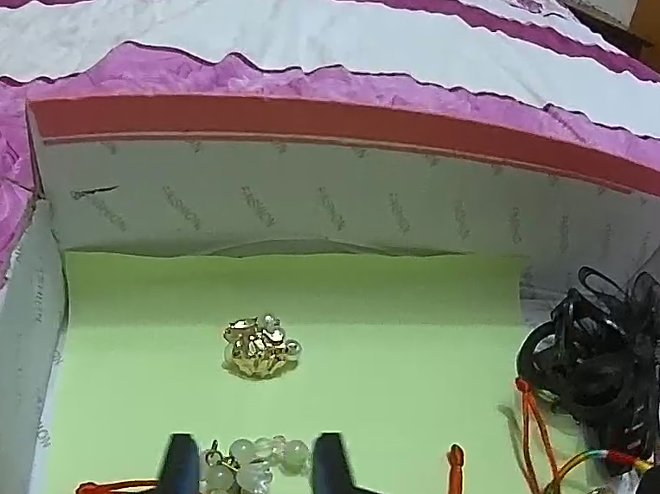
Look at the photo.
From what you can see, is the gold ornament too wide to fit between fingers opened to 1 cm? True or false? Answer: True
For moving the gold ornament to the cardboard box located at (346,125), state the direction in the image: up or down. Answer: Up
